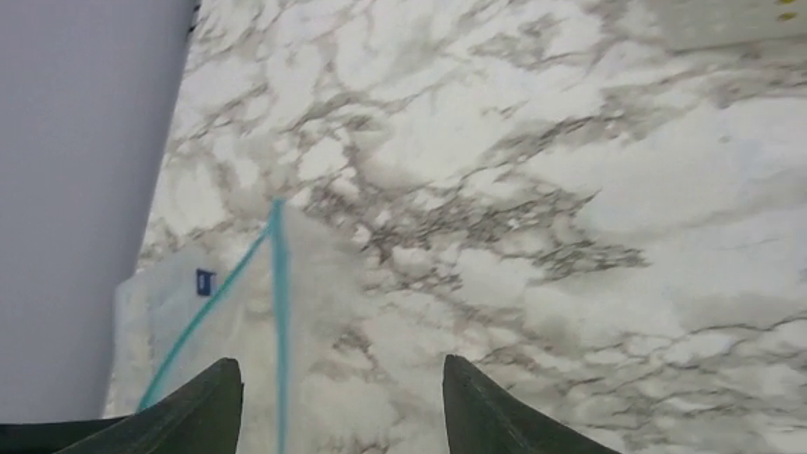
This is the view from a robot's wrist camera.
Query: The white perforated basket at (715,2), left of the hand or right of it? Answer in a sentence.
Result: The side of the gripper that the white perforated basket at (715,2) is on is the right.
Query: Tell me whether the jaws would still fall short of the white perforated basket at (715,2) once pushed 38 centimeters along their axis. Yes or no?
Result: No
